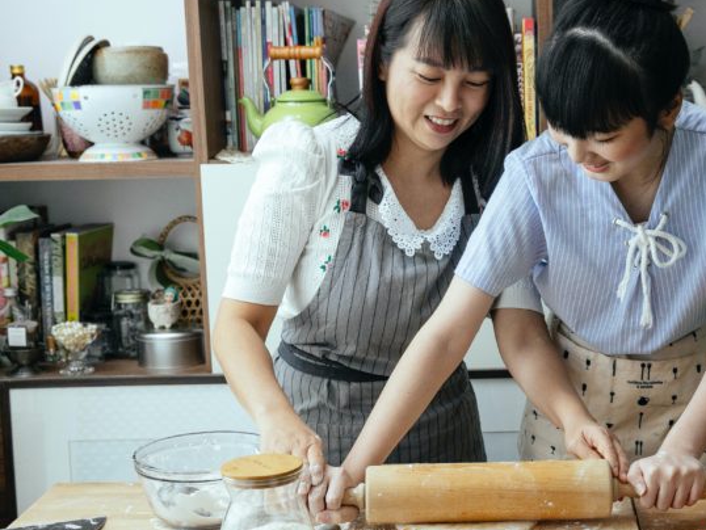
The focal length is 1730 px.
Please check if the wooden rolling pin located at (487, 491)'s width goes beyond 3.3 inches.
No
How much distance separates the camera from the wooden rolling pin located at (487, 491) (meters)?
1.925 meters
